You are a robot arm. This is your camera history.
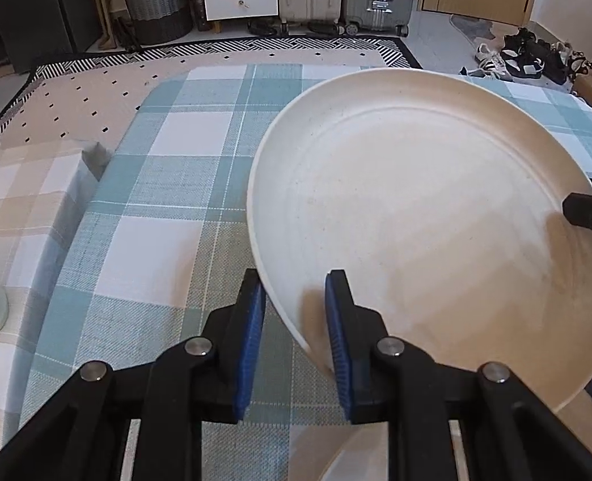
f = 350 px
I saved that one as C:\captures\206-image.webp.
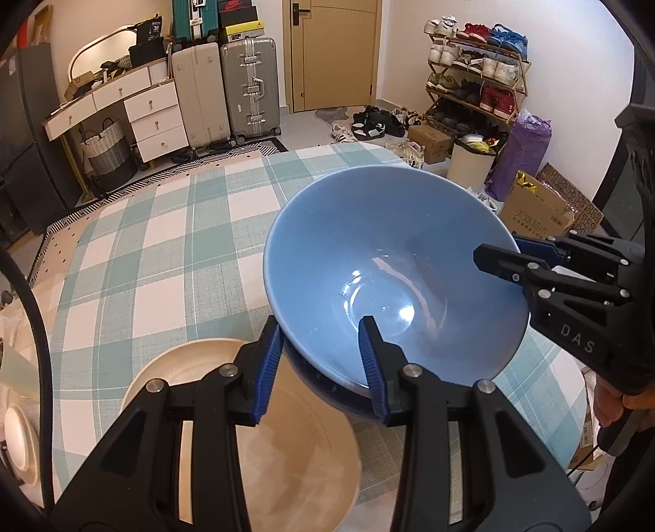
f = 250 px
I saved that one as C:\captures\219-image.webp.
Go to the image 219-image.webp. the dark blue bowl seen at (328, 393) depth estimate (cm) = 11
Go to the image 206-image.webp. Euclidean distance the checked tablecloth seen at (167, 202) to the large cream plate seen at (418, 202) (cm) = 20
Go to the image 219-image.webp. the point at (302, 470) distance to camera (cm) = 14
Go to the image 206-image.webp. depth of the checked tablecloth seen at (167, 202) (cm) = 28
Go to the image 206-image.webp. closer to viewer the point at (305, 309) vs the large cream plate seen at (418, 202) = point at (305, 309)
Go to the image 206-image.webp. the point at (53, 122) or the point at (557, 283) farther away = point at (53, 122)
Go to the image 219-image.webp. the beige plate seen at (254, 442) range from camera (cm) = 16
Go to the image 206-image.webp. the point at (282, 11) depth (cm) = 132
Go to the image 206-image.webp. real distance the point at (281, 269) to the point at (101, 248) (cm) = 19
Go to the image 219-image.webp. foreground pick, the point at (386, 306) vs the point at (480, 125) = point at (386, 306)
